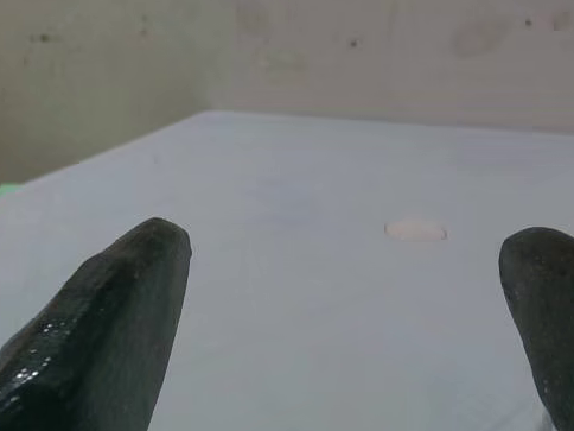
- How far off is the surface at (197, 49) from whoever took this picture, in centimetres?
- Roughly 87.6 centimeters.
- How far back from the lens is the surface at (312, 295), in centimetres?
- Roughly 32.1 centimeters.
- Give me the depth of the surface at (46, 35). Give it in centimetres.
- Roughly 95.0 centimeters.
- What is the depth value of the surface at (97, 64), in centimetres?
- Roughly 94.2 centimeters.
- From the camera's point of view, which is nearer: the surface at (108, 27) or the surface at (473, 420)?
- The surface at (473, 420).
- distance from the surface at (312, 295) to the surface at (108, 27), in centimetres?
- Roughly 79.0 centimeters.
